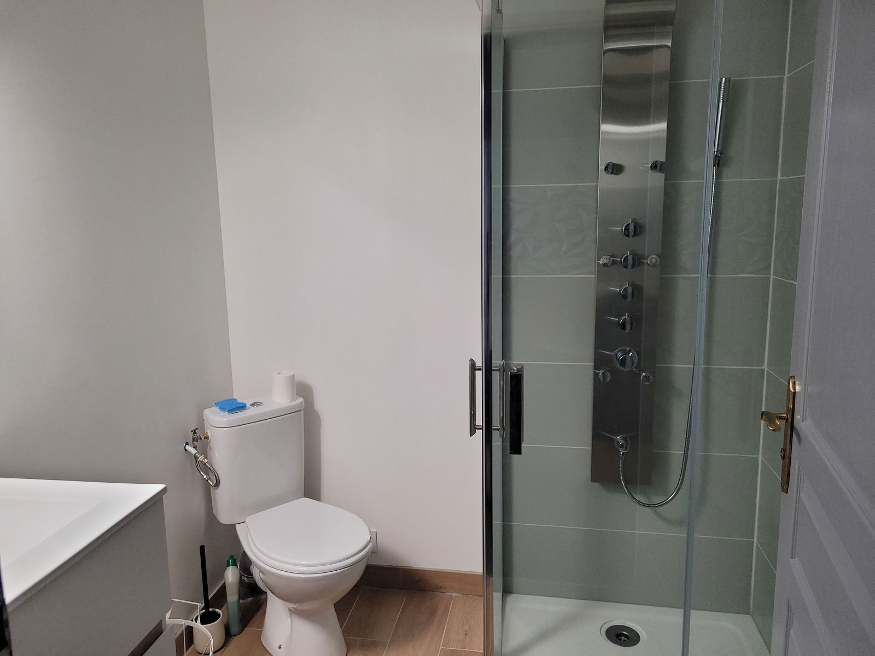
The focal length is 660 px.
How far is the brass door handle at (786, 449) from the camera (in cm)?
116.7
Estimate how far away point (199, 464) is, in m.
2.109
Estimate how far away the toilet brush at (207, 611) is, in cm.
215.8
